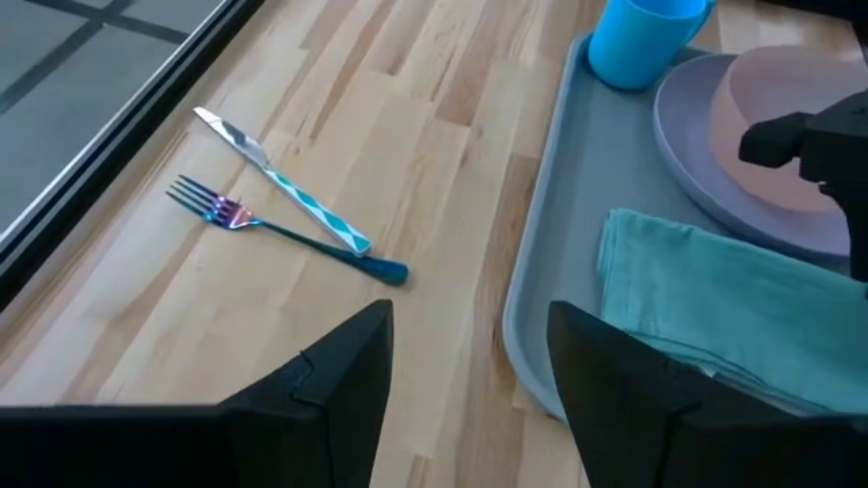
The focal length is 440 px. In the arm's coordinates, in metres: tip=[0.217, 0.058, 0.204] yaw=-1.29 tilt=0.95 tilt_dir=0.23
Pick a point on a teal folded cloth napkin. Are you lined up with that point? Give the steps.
Teal folded cloth napkin: pixel (705, 305)
Going straight down, the gripper lands at: (434, 460)
Offset right in the picture ≈ 0.220 m
Offset up in the picture ≈ 0.112 m
Picture right, in the arm's axes = (cos(yaw), sin(yaw)) = (cos(-1.29), sin(-1.29)) = (0.277, -0.961)
Picture up, in the arm's axes = (-sin(yaw), cos(yaw)) = (0.961, 0.277)
Move = offset right × picture right + offset up × picture up = 0.220 × (0.277, -0.961) + 0.112 × (0.961, 0.277) = (0.169, -0.180) m
New position = tip + move = (0.217, 0.058) + (0.169, -0.180) = (0.386, -0.122) m
Length of the move = √(0.169² + (-0.180)²) = 0.247 m
Lined up (within 0.02 m)? 0.247 ≥ 0.02, so no
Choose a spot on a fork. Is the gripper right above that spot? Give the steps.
Fork: pixel (278, 227)
Going straight down, the gripper lands at: (434, 460)
Offset right in the picture ≈ -0.130 m
Offset up in the picture ≈ 0.173 m
Picture right, in the arm's axes = (cos(yaw), sin(yaw)) = (cos(-1.29), sin(-1.29)) = (0.277, -0.961)
Picture up, in the arm's axes = (-sin(yaw), cos(yaw)) = (0.961, 0.277)
Move = offset right × picture right + offset up × picture up = -0.130 × (0.277, -0.961) + 0.173 × (0.961, 0.277) = (0.130, 0.173) m
New position = tip + move = (0.217, 0.058) + (0.130, 0.173) = (0.347, 0.231) m
Length of the move = √(0.130² + 0.173²) = 0.216 m
Lined up (within 0.02 m)? 0.216 ≥ 0.02, so no
